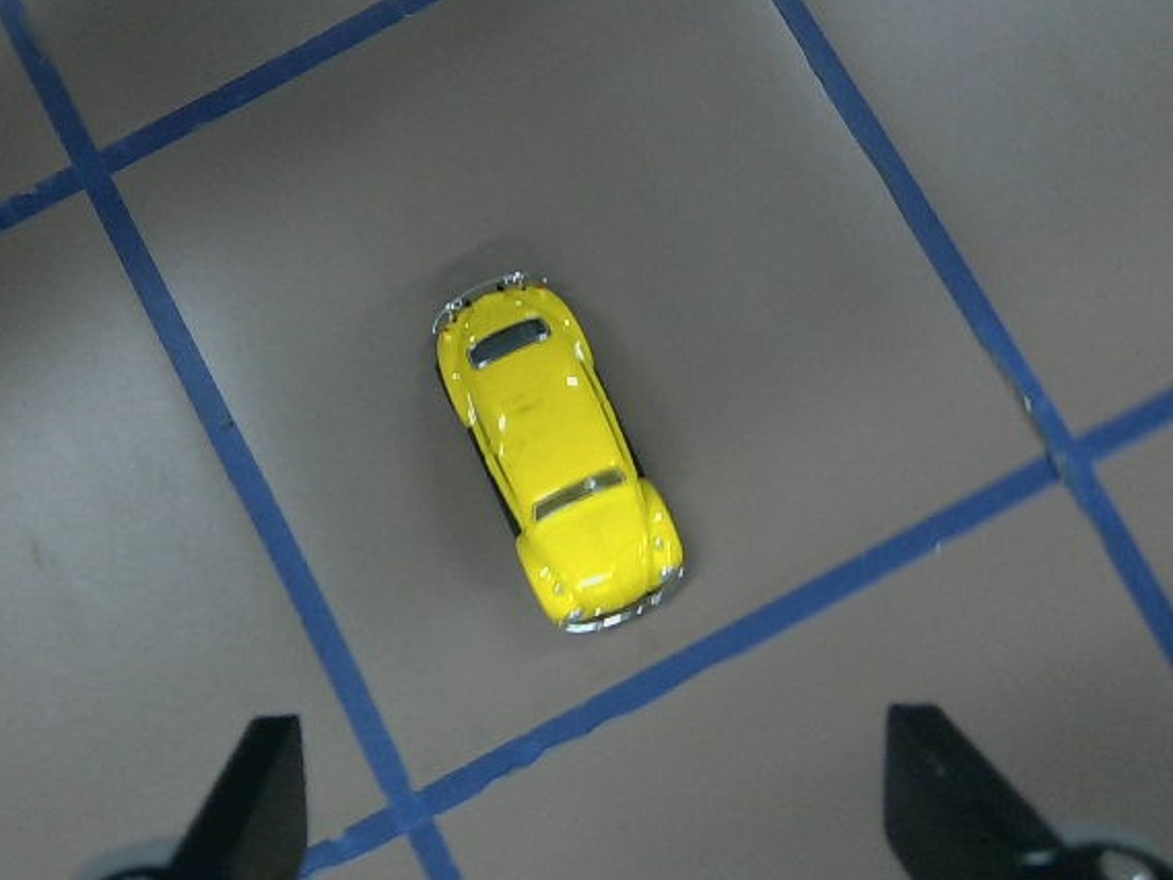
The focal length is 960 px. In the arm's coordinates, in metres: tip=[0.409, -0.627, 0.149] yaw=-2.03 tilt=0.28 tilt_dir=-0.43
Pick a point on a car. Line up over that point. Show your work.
Car: pixel (598, 545)
Where the gripper would land: (562, 640)
Gap right in the picture ≈ 0.010 m
Gap up in the picture ≈ 0.031 m
Picture right, in the arm's axes = (cos(yaw), sin(yaw)) = (cos(-2.03), sin(-2.03)) = (-0.443, -0.896)
Picture up, in the arm's axes = (-sin(yaw), cos(yaw)) = (0.896, -0.443)
Move = gap right × picture right + gap up × picture up = 0.010 × (-0.443, -0.896) + 0.031 × (0.896, -0.443) = (0.023, -0.023) m
New position = tip + move = (0.409, -0.627) + (0.023, -0.023) = (0.432, -0.650) m
Length of the move = √(0.023² + (-0.023)²) = 0.033 m
Lined up already (within 0.02 m)? 0.033 ≥ 0.02, so no
